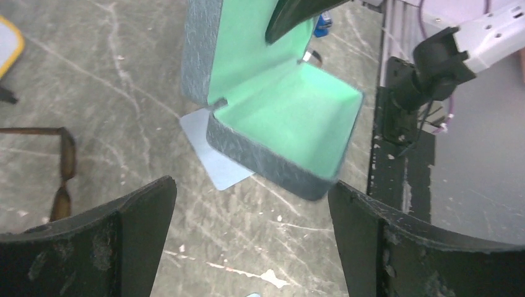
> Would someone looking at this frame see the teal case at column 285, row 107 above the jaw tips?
yes
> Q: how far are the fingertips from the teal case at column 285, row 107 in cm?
6.3
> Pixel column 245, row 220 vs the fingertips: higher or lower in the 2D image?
lower
